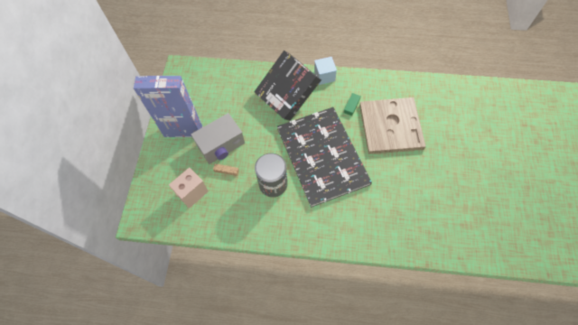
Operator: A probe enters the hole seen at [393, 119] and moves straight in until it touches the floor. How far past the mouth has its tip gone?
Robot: About 11 mm.
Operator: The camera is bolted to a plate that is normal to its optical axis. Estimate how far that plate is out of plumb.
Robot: About 65°.
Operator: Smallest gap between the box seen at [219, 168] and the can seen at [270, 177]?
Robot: About 60 mm.
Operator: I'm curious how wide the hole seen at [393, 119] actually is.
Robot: About 36 mm.
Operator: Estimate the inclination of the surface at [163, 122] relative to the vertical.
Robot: About 0°.
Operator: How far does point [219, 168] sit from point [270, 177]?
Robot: About 179 mm.
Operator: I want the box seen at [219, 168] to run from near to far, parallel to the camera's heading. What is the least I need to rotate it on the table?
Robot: About 75°.
